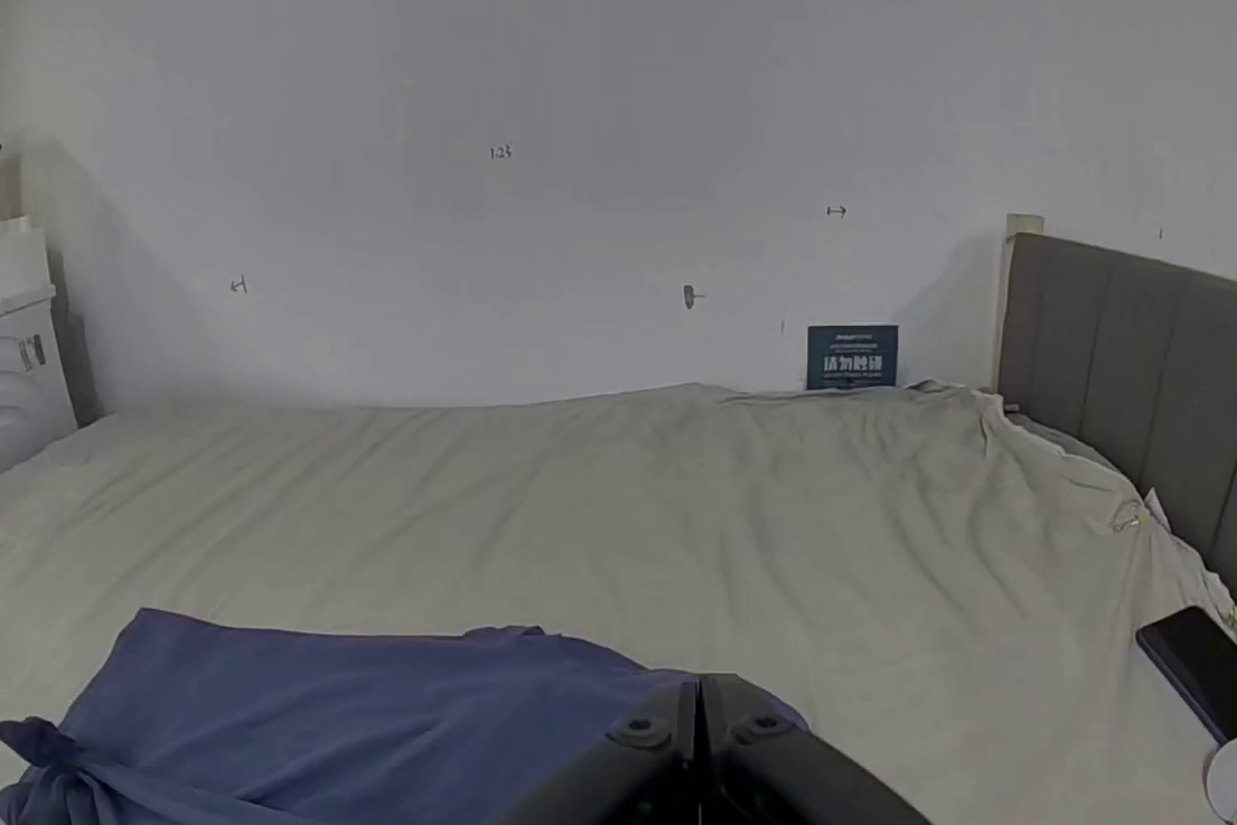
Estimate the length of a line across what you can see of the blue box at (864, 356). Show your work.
True size ≈ 17.7 cm
Opposite edges: (809, 358), (897, 356)
Size in pixels = sqrt((897 - 809)^2 + (358 - 356)^2) = 88 px
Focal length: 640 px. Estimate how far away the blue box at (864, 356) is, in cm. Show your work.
Depth = focal length * true size / size in pixels = 640 * 17.7 / 88 = 128.7 cm
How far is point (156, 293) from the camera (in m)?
1.111
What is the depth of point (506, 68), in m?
1.010
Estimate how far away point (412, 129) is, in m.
1.038
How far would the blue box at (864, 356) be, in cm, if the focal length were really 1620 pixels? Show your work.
Depth = focal length * true size / size in pixels = 1620 * 17.7 / 88 = 325.8 cm
